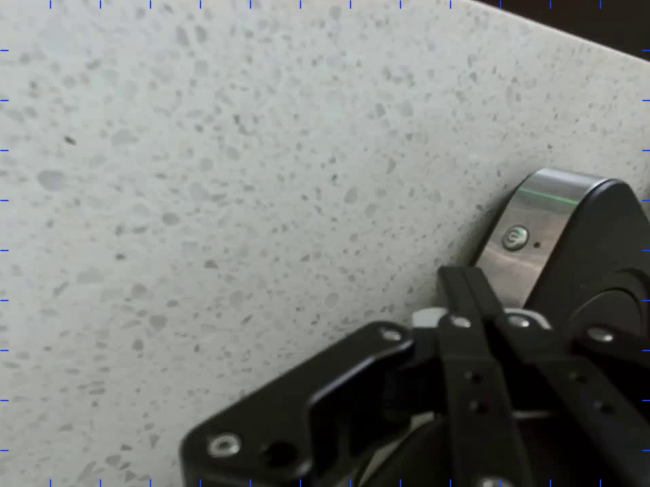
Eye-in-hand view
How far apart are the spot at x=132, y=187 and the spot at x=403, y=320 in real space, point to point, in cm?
approx. 10.7 centimeters
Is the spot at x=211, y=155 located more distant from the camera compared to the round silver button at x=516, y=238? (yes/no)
no
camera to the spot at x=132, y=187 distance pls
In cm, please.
approx. 11.6 centimeters
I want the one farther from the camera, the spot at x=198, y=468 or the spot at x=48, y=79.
the spot at x=48, y=79
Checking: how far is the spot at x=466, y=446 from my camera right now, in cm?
approx. 7.5 centimeters
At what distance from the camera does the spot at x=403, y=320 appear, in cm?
approx. 18.4 centimeters
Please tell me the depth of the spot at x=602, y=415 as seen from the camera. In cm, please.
approx. 8.3 centimeters
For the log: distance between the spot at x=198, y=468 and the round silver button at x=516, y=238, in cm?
approx. 13.5 centimeters
